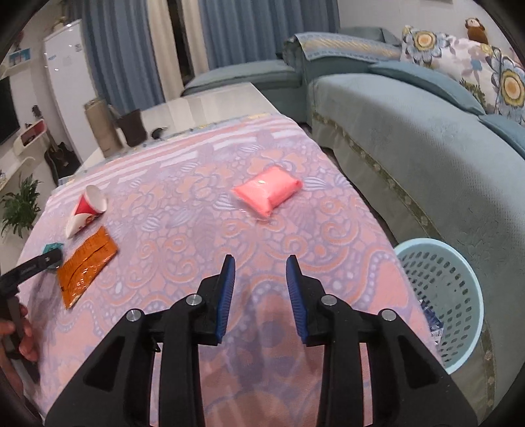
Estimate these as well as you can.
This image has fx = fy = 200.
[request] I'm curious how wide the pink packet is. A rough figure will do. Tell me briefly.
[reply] Around 5 centimeters, I'd say.
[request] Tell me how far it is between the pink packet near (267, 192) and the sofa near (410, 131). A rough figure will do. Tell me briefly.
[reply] Roughly 44 centimeters.
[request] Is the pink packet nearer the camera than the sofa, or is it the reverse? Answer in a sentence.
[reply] The pink packet is nearer the lens.
